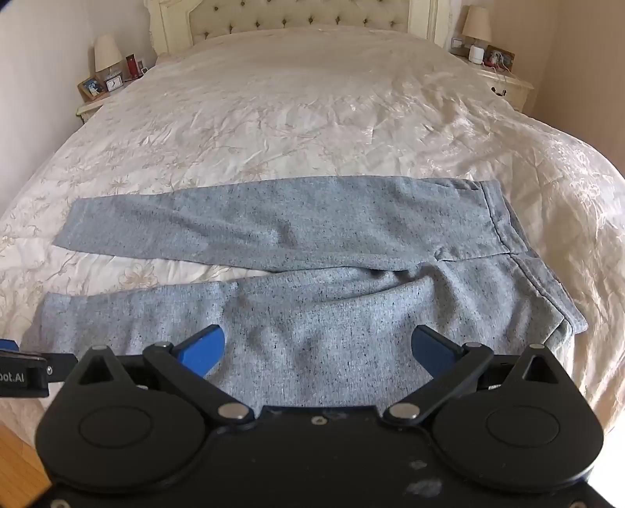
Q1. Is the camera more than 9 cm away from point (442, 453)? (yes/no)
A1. No

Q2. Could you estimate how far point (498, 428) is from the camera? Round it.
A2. 5 cm

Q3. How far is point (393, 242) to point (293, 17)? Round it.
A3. 181 cm

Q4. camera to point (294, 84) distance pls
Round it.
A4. 79 cm

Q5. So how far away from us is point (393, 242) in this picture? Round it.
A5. 40 cm

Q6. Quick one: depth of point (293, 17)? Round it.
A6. 135 cm

